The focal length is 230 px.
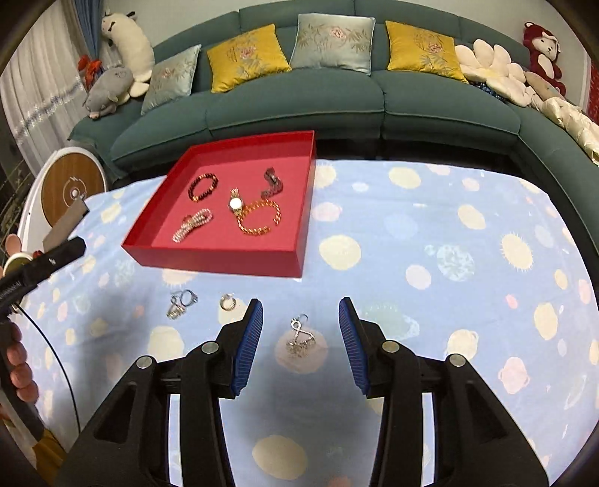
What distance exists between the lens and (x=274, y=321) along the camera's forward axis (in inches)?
8.34

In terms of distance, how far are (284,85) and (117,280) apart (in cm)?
88.5

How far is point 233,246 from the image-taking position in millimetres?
277

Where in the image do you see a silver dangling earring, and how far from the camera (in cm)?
[300, 337], 19.9 cm

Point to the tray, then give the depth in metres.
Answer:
[221,259], 0.225 metres

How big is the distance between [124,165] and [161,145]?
354mm

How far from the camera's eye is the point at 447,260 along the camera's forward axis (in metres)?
0.223

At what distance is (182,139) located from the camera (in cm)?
84.4

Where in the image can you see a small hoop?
(227, 302)

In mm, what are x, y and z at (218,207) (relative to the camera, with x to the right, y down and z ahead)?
(-121, -53, 328)

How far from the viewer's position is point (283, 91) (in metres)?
0.750

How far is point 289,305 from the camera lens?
0.723 feet

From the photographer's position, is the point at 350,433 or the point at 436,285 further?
the point at 436,285

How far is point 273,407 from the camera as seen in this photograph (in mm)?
160

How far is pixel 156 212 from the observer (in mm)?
307

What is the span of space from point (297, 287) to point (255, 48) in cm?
125.4

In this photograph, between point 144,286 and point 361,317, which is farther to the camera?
point 144,286

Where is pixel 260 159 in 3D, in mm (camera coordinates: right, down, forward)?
(-71, -152, 393)

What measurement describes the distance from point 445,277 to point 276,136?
0.324 metres

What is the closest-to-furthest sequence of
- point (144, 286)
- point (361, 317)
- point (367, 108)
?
point (361, 317)
point (144, 286)
point (367, 108)
